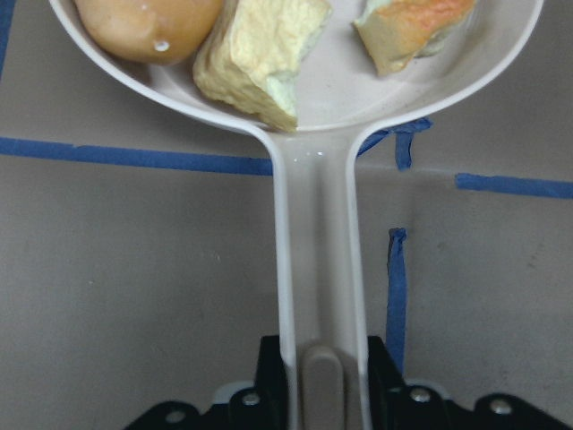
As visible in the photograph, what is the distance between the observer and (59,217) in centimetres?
22.9

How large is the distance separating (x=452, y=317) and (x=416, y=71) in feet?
0.435

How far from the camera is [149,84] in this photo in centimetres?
19.4

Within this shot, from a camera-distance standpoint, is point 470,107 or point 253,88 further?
point 470,107

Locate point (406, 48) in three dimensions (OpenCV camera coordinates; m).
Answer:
(0.057, -0.082, 0.202)

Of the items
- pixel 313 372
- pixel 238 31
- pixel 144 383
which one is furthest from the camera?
pixel 144 383

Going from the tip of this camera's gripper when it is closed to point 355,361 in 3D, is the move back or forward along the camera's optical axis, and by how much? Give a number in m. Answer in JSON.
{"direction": "back", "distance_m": 0.020}

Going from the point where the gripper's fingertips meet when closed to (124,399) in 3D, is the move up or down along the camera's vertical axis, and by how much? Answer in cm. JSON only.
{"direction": "down", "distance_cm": 3.7}

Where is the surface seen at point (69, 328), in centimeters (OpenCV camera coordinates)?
(-11.6, 5.9, 21.9)

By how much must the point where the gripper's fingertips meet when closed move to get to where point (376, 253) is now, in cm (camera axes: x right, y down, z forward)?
(3.6, -3.7, 6.8)

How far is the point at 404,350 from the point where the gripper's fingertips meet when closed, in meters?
0.079

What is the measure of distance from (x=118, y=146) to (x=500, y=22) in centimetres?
21.0

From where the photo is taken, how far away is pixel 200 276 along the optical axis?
225 millimetres

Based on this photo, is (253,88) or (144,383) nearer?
(253,88)

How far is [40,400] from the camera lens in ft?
0.700

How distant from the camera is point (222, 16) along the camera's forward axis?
0.188 meters

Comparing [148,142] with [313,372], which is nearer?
[313,372]

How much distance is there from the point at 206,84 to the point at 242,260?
0.303 ft

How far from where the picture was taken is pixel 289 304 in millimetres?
141

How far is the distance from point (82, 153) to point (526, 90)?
0.260 m

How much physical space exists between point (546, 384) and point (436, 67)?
177 mm

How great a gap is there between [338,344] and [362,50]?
0.156 m

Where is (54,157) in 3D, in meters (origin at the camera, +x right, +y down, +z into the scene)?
(-0.132, -0.033, 0.234)

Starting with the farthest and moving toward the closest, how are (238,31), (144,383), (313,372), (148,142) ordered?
(148,142) > (144,383) > (238,31) > (313,372)

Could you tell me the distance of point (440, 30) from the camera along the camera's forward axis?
8.00 inches

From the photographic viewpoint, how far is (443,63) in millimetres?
214

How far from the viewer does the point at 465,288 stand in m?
0.226
